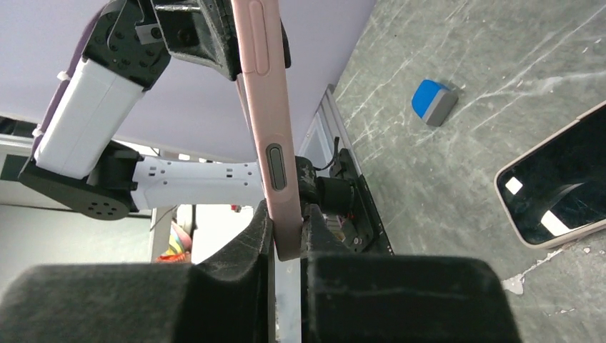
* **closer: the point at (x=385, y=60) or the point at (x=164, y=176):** the point at (x=164, y=176)
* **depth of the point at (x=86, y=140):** 13 inches
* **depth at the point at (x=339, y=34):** 25 inches
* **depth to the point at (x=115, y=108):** 12 inches
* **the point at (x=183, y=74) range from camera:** 26 inches
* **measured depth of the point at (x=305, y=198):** 18 inches
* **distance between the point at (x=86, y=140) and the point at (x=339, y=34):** 19 inches
